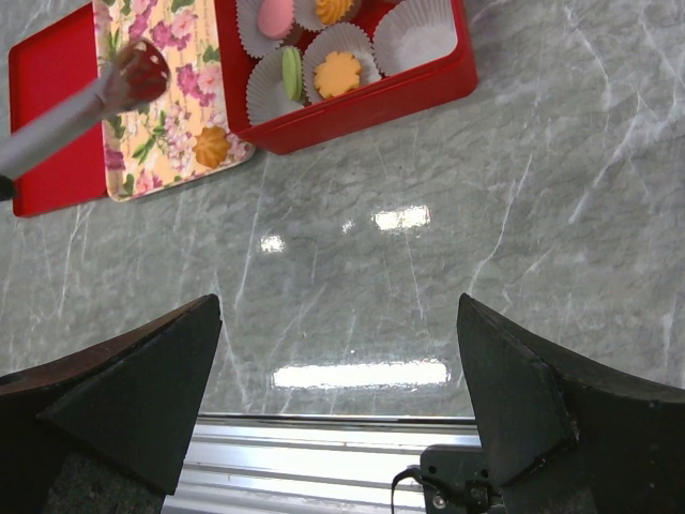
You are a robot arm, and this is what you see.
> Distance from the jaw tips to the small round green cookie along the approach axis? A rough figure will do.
28 cm
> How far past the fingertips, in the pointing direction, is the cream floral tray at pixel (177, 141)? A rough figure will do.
31 cm
